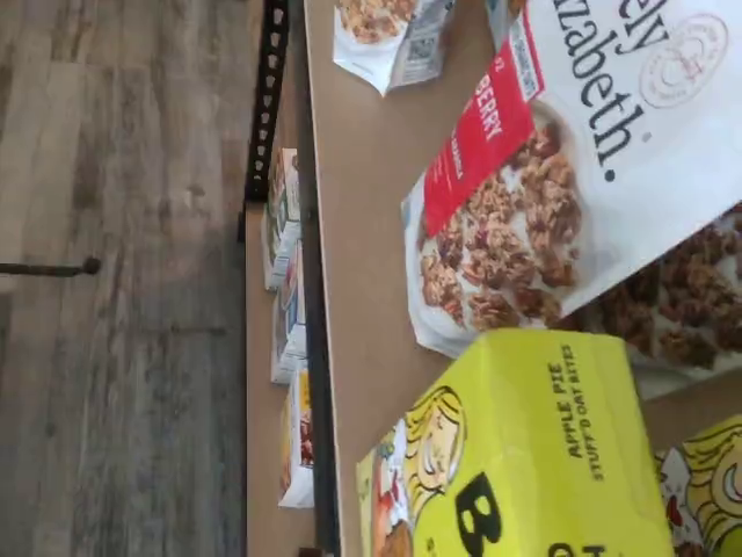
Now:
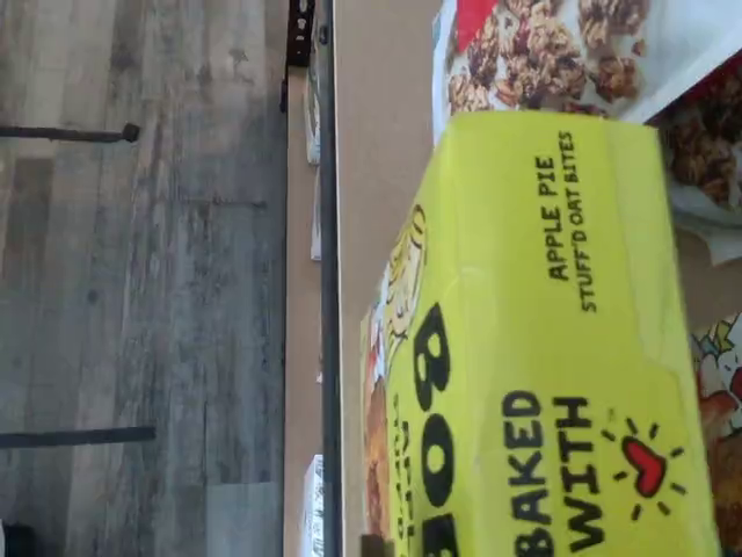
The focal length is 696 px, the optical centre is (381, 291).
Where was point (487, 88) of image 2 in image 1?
[455, 269]
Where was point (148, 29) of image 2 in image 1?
[110, 169]
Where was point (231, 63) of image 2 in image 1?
[189, 197]
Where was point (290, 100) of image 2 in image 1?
[248, 233]
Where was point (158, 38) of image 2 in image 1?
[119, 177]
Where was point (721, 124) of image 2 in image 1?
[640, 291]
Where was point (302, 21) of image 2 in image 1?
[258, 163]
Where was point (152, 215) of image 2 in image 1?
[111, 345]
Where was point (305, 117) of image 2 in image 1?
[263, 248]
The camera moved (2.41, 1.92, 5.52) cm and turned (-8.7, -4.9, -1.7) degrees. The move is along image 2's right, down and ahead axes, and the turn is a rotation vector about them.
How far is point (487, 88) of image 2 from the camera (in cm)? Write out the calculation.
Same point in image 1: (455, 269)
Lens distortion: small
Without the rotation = (455, 269) rotated by (8.7, 4.9, 1.7) degrees = (520, 164)
Parallax in y = 164 − 88 = 76 px
Pixels from centre = 164 − 291 = -127 px
Depth = (focal length × move down − pixels from centre × move ahead) ÷ parallax = (696 × 1.92 − (-127) × 5.52) ÷ 76 = (1336.32 − (-701.04)) ÷ 76 = 2037.36 ÷ 76 = 26.8 cm
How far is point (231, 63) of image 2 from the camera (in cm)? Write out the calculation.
Same point in image 1: (189, 197)
Lens distortion: small
Without the rotation = (189, 197) rotated by (8.7, 4.9, 1.7) degrees = (251, 84)
Parallax in y = 84 − 63 = 21 px
Pixels from centre = 84 − 291 = -207 px
Depth = (focal length × move down − pixels from centre × move ahead) ÷ parallax = (696 × 1.92 − (-207) × 5.52) ÷ 21 = (1336.32 − (-1142.64)) ÷ 21 = 2478.96 ÷ 21 = 118.0 cm
